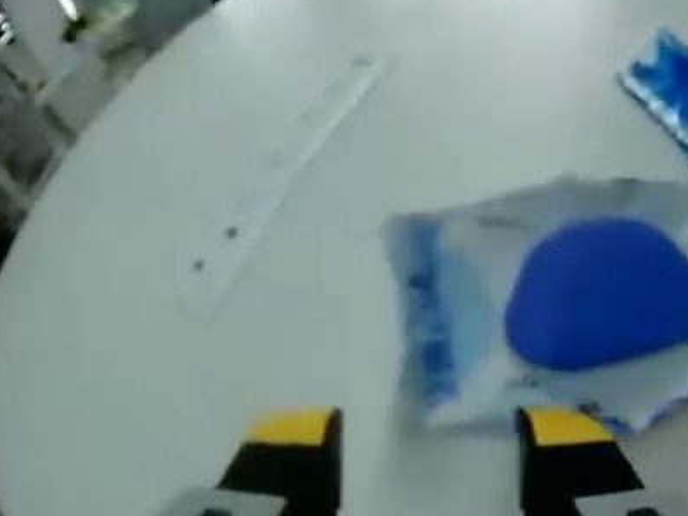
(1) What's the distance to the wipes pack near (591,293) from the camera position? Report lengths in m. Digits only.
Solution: 0.138
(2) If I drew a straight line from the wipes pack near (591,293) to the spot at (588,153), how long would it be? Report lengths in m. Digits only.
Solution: 0.106
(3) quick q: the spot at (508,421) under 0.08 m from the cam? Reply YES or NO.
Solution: NO
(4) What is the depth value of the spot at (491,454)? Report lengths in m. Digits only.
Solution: 0.135
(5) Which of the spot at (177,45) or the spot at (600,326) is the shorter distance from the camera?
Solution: spot at (600,326)
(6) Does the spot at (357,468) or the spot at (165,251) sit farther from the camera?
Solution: spot at (165,251)
